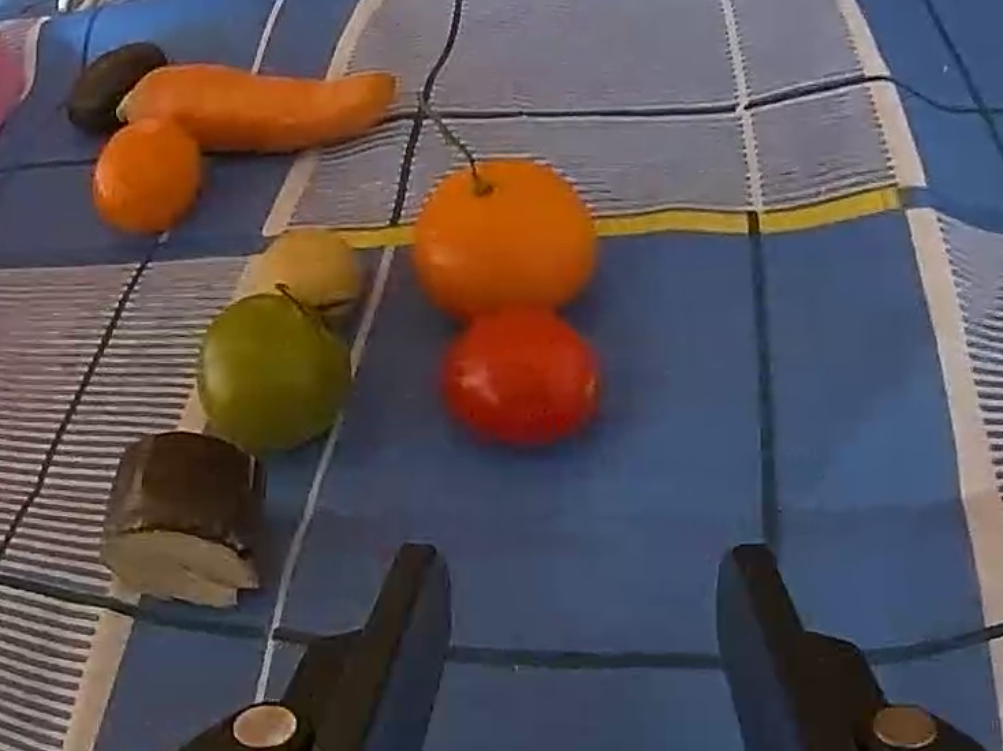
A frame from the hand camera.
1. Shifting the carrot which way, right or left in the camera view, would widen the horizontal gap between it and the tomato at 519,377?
Left.
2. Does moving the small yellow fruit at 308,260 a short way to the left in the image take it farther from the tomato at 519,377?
Yes.
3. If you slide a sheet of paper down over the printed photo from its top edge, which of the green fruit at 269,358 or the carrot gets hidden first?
The carrot.
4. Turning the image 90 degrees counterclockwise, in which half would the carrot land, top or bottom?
Bottom.
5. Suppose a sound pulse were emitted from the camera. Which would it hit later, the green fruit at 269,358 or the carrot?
The carrot.
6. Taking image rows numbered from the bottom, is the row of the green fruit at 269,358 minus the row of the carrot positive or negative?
Negative.
